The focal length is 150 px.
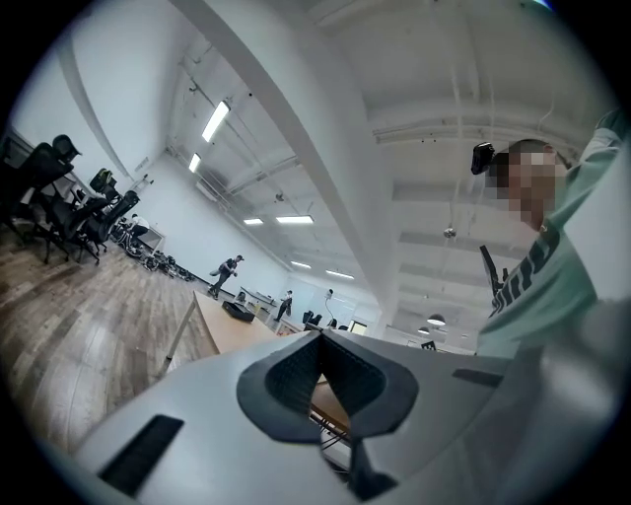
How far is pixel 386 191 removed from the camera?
2329 mm

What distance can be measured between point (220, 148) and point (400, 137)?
423.2cm

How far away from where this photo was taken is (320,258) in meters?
6.953

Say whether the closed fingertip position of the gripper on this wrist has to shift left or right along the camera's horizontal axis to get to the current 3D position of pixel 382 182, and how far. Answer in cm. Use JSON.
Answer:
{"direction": "right", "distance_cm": 101.1}

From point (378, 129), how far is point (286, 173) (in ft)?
7.910

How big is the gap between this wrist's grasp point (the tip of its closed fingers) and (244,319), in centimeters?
147.3

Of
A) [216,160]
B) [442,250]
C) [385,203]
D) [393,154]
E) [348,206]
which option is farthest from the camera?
[216,160]

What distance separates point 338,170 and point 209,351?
8.546 feet

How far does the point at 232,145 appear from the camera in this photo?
9.457ft

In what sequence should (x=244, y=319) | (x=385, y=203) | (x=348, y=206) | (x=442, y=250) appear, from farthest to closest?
(x=442, y=250) → (x=385, y=203) → (x=348, y=206) → (x=244, y=319)

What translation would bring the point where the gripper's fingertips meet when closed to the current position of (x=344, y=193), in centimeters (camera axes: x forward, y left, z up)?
(127.1, -26.1, 65.6)

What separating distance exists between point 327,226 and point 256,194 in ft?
8.953

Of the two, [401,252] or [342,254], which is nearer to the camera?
[401,252]

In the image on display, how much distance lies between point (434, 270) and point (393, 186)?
313.3 centimetres

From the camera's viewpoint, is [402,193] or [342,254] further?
[342,254]

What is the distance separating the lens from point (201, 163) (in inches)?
153.44

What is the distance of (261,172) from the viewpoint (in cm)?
342.6

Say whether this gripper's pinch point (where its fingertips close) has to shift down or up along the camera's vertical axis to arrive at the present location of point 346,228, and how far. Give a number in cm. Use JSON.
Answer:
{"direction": "up", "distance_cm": 37.8}

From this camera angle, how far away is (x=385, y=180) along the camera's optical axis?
2.211m

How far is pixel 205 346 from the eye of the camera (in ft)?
5.020

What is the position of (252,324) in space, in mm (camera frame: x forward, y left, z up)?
(1335, 636, -684)

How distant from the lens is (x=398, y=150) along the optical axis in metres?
1.778

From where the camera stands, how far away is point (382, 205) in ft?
7.364

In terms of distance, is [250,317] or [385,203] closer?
[250,317]

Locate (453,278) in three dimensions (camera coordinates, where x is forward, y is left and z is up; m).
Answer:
(3.485, -4.034, -0.695)

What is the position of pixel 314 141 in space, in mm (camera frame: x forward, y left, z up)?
(965, 23, 862)

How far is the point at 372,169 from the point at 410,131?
711 millimetres
